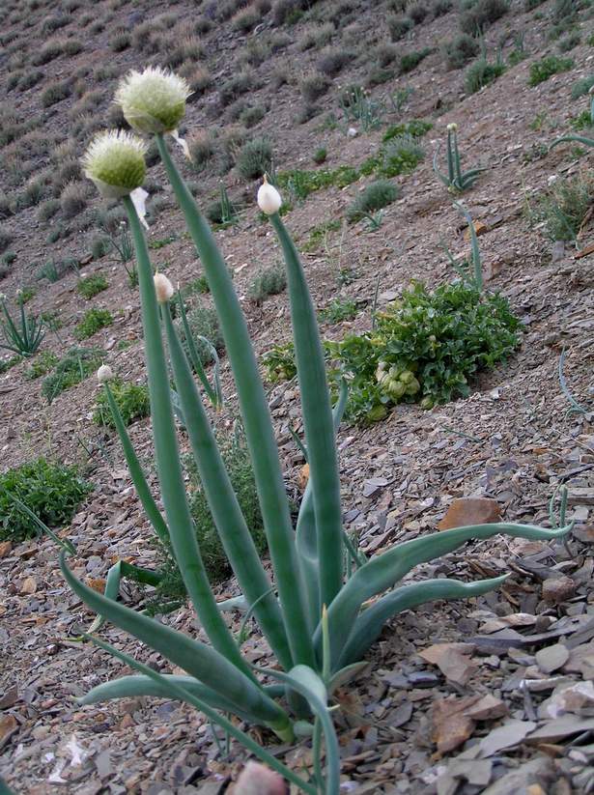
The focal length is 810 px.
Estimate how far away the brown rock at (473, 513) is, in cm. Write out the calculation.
Opposite edges: (439, 523), (500, 513)
Real size ≈ 21.0 cm
Size in the image = √((500 − 439)² + (523 − 513)²) = 62 px
Depth = focal length × real size ÷ size in the image = 810 × 21.0 ÷ 62 = 274.4 cm
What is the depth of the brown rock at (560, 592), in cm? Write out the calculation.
Opposite edges: (541, 590), (575, 590)
Real size ≈ 9.6 cm
Size in the image = 575 − 541 = 34 px
Depth = focal length × real size ÷ size in the image = 810 × 9.6 ÷ 34 = 228.7 cm
